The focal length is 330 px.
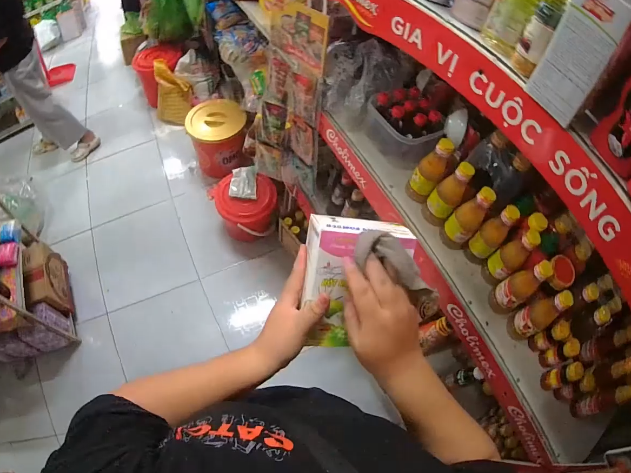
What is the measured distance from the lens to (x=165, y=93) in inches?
72.42

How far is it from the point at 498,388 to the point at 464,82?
559 mm

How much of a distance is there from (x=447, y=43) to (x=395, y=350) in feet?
1.295

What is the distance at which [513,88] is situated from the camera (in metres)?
0.317

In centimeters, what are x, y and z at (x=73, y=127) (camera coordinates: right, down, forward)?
(-162.7, -67.5, 170.0)

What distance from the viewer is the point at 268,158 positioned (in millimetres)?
1039

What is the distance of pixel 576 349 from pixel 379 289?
0.495 meters

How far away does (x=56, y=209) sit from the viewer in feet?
5.102

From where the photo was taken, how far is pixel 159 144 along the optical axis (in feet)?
6.264

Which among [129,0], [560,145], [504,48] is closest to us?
[560,145]

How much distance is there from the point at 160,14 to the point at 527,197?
2.381 m

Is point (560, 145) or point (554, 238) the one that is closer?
point (560, 145)

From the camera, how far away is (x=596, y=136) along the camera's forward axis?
270 mm

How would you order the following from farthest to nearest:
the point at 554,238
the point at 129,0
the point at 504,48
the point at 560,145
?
the point at 129,0 > the point at 554,238 > the point at 504,48 > the point at 560,145

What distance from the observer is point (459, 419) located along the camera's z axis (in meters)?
0.317

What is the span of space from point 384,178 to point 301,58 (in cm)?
35.6

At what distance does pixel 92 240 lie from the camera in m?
1.504

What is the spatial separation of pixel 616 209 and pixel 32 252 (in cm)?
176.3

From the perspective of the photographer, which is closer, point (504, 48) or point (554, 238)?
point (504, 48)

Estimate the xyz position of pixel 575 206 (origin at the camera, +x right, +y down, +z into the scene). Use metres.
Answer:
(0.306, -0.025, 0.301)

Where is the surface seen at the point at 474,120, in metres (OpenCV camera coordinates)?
(0.323, -0.225, 0.585)

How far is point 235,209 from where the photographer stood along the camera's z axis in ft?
4.663
